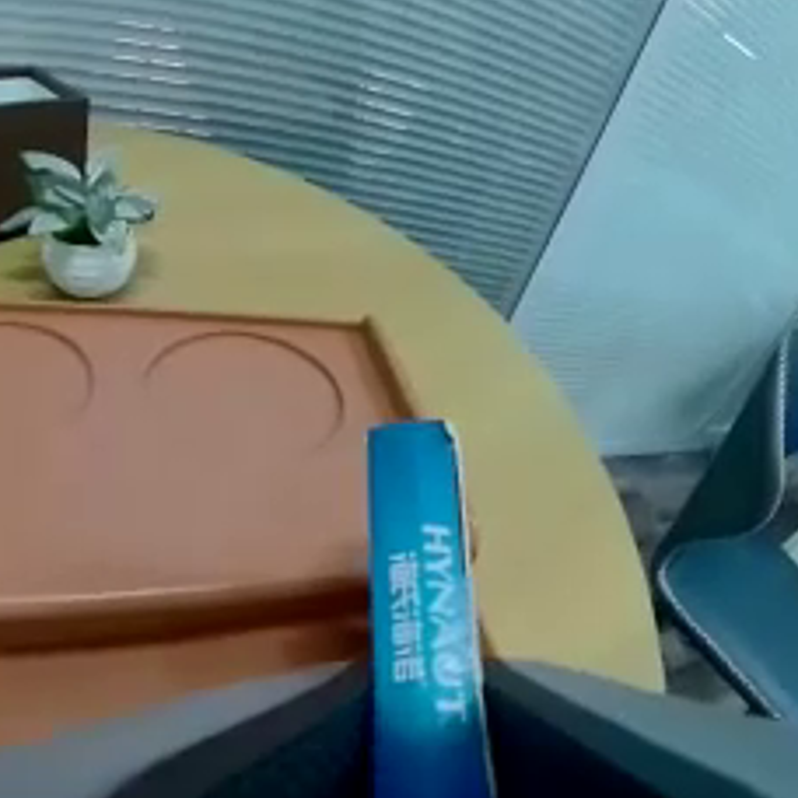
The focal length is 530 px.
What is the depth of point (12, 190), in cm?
33.0
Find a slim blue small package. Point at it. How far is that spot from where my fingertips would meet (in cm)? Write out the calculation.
Where the fingertips would meet: at (471, 647), depth ≈ 11.0 cm
Slim blue small package: at (425, 691), depth ≈ 9.8 cm
Forward = object depth − fingertip depth = 9.8 − 11.0 = -1.2 cm
Right of the fingertips ≈ -1.0 cm
Down from the fingertips ≈ 0.4 cm
Distance = √(forward² + right² + down²) = √((-1.2)² + (-1.0)² + 0.4²) = 1.6 cm
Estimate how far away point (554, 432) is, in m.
0.398
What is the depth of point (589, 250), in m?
1.084
